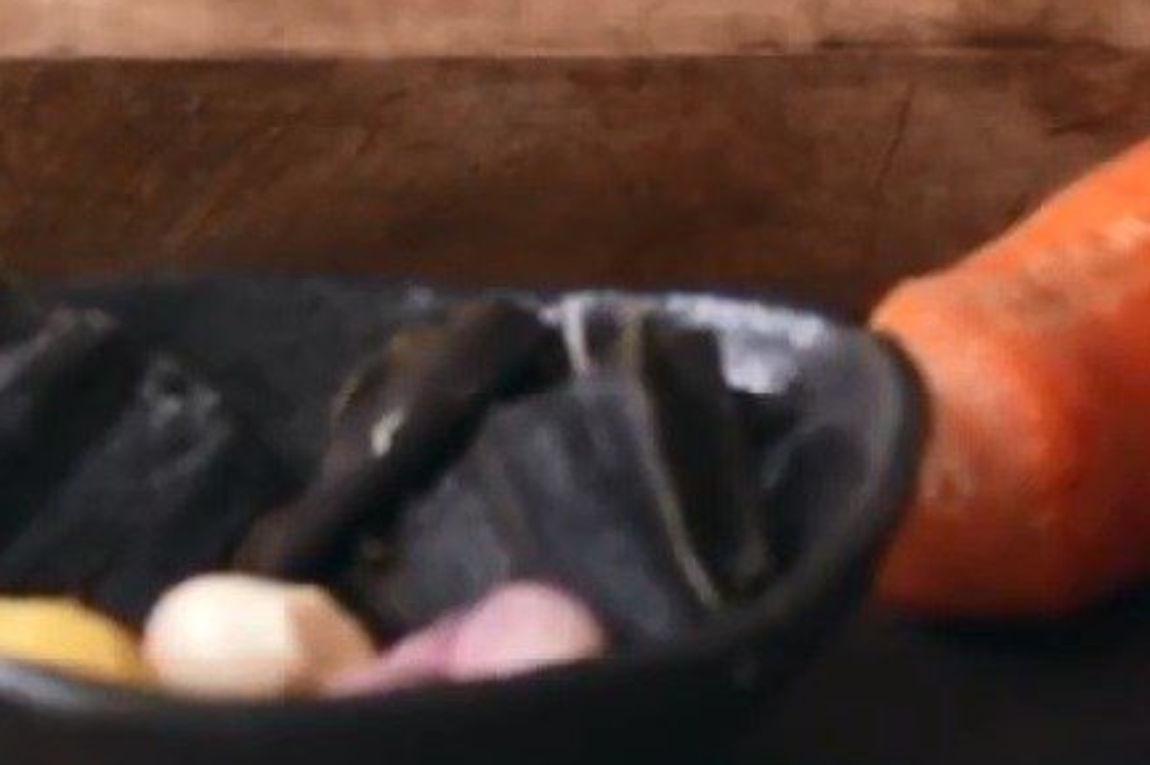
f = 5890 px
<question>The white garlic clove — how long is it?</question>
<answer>around 2.5 cm</answer>
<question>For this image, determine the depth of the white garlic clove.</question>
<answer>It's 65.0 cm away.</answer>
